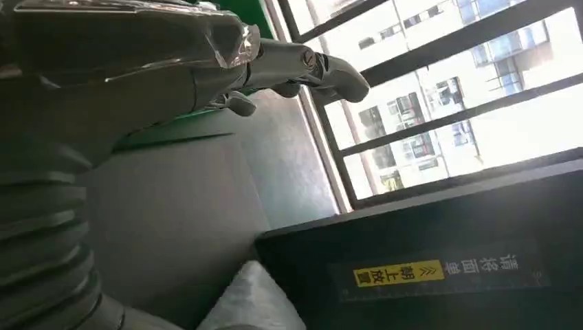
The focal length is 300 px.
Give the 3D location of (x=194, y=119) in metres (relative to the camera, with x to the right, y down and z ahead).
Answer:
(-0.130, -0.060, 0.375)

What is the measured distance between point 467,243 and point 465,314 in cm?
7.7

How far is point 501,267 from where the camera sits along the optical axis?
0.271 metres

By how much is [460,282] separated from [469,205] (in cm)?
8.0

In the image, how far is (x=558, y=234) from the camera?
0.247m

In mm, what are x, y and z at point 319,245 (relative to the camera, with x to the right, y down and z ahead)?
(27, 94, 351)

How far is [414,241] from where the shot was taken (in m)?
0.302

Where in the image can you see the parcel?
(251, 302)

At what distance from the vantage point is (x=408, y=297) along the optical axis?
31.6cm

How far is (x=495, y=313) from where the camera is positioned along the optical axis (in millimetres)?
281

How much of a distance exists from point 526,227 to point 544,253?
1.04 inches

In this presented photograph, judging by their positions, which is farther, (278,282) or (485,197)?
(278,282)

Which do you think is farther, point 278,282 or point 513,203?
point 278,282

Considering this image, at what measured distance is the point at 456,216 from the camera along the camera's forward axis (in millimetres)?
280

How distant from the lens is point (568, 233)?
9.60 inches

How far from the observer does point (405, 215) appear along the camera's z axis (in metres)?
0.301
